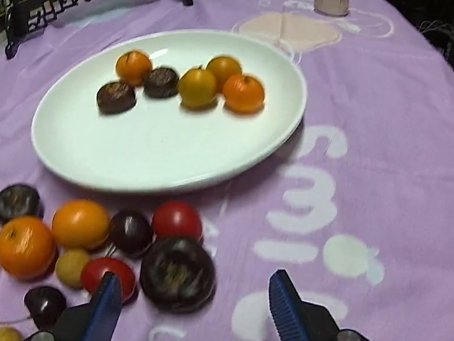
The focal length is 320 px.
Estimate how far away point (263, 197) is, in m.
0.22
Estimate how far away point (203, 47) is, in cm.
34.6
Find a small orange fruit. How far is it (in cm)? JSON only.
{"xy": [80, 222], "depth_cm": 19.3}
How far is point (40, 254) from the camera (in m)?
0.18
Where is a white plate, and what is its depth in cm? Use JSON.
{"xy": [154, 148], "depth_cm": 26.1}
